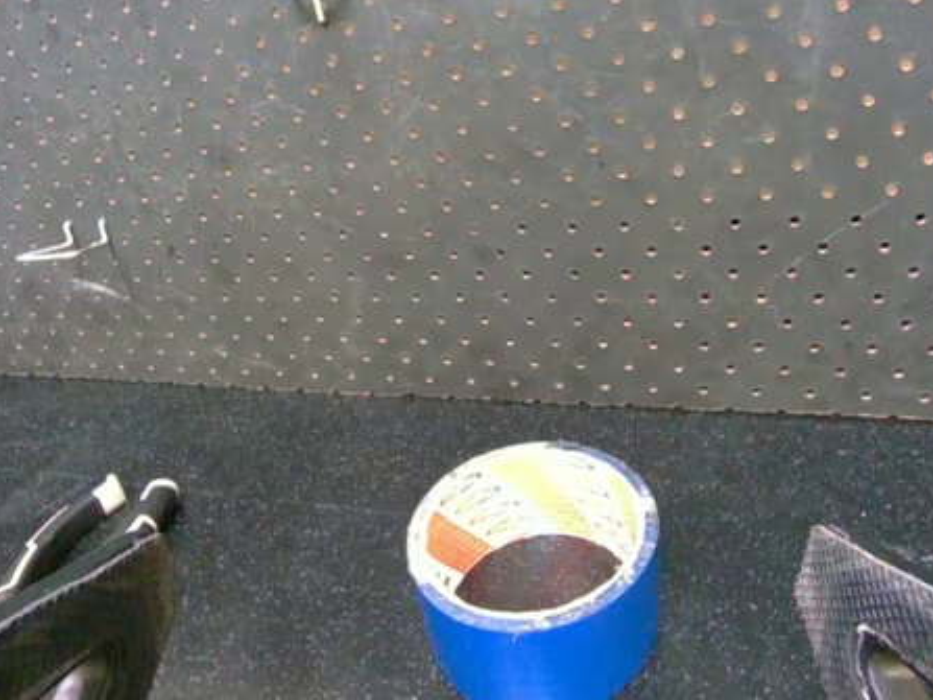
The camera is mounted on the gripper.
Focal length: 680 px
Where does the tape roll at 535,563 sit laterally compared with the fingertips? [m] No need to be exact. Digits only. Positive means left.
-0.01
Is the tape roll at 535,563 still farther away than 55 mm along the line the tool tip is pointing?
yes
